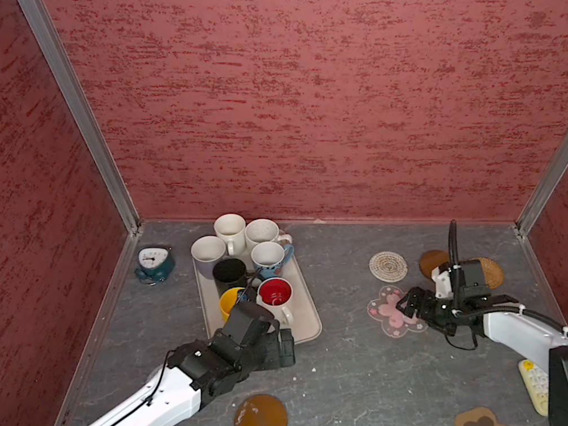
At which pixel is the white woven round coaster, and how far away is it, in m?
(389, 267), 1.129 m
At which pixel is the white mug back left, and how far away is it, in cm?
(206, 250), 107.8 cm
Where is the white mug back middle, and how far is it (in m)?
(231, 228), 1.124 m
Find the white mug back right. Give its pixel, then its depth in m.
(259, 231), 1.132 m
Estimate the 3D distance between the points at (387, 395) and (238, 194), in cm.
67.8
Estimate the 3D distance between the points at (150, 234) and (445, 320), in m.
0.870
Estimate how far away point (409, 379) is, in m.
0.933
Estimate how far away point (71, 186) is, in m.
0.967
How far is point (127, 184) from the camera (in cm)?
117.2
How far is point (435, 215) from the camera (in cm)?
124.8
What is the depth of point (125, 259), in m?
1.216
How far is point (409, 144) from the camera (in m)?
1.053
